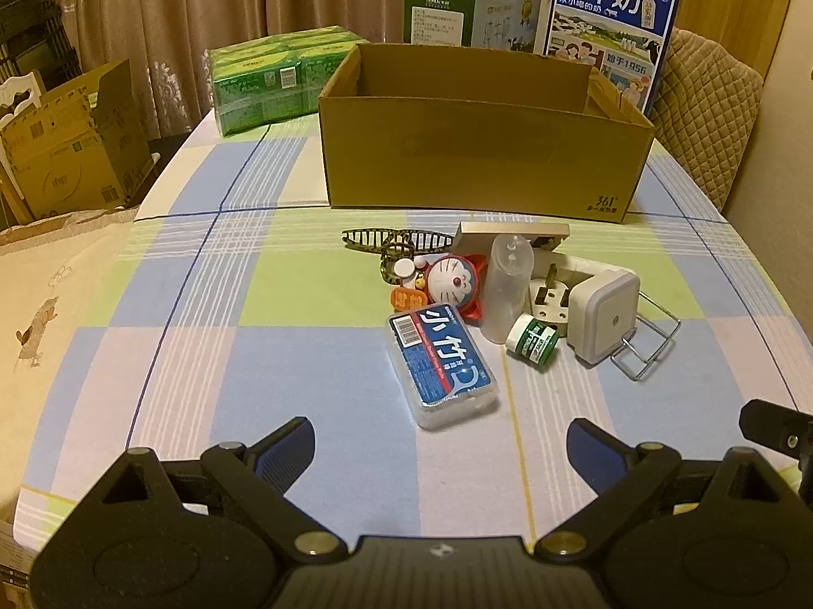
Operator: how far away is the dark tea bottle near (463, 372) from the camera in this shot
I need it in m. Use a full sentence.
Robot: This photo doesn't show any dark tea bottle.
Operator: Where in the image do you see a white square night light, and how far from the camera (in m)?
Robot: (605, 314), 0.300 m
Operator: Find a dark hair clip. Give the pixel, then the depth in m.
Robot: (396, 239), 0.376 m
